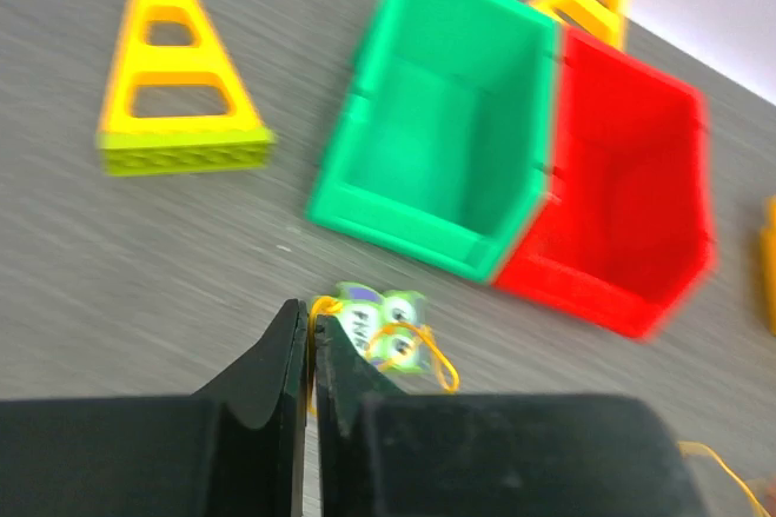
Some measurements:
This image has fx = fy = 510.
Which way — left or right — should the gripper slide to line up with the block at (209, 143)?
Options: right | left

left

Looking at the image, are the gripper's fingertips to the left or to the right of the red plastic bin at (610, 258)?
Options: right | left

left

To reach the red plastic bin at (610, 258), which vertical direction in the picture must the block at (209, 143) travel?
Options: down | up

down

